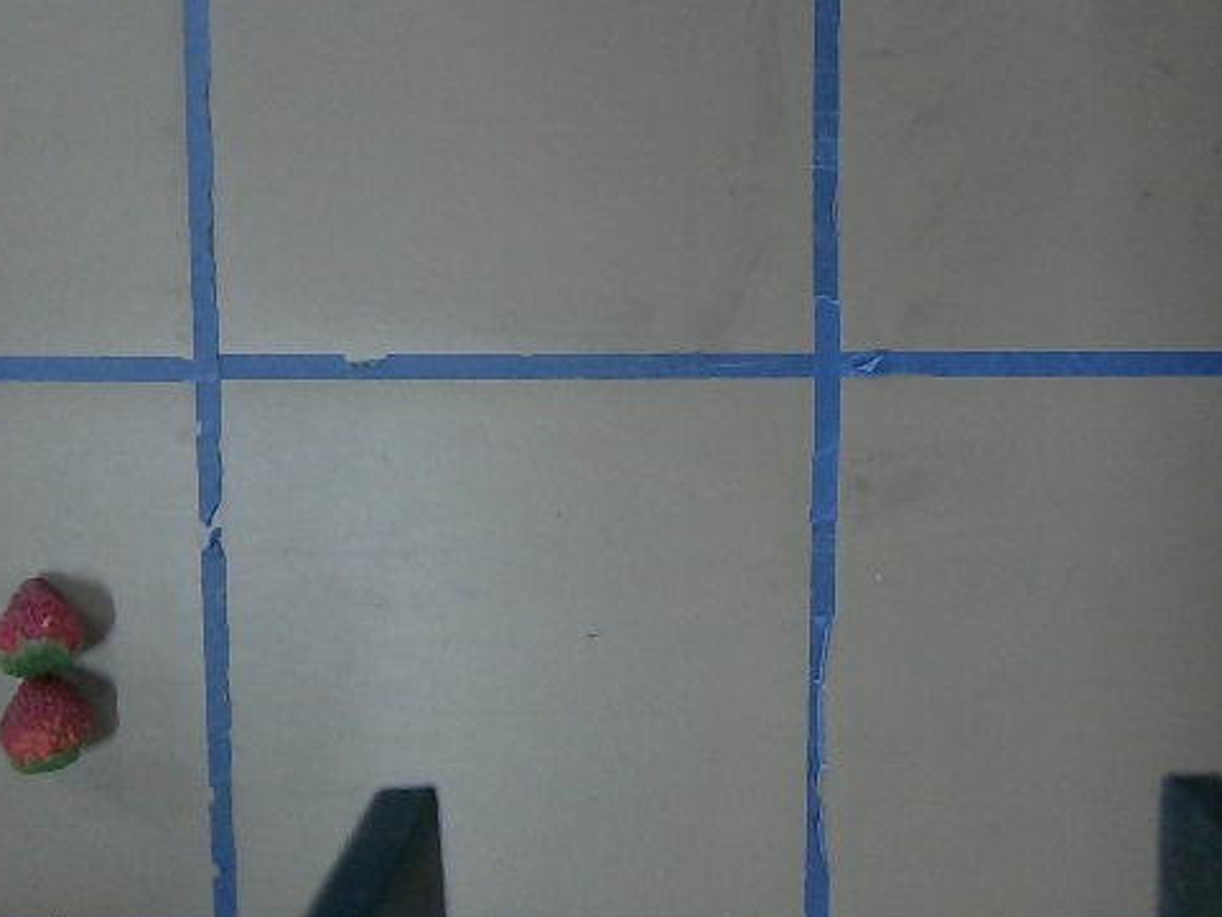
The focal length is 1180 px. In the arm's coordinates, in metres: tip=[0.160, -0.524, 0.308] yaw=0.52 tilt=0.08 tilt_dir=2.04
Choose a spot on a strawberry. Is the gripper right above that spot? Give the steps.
Strawberry: pixel (42, 635)
Where the gripper would land: (740, 509)
Offset right in the picture ~ -0.268 m
Offset up in the picture ~ -0.040 m
Picture right, in the arm's axes = (cos(yaw), sin(yaw)) = (cos(0.52), sin(0.52)) = (0.868, 0.497)
Picture up, in the arm's axes = (-sin(yaw), cos(yaw)) = (-0.497, 0.868)
Move = offset right * picture right + offset up * picture up = -0.268 * (0.868, 0.497) + (-0.040) * (-0.497, 0.868) = (-0.213, -0.168) m
Goal = tip + move = (0.160, -0.524) + (-0.213, -0.168) = (-0.053, -0.692) m
Length of the move = sqrt((-0.213)**2 + (-0.168)**2) = 0.271 m
Lined up (within 0.02 m)? 0.271 >= 0.02, so no
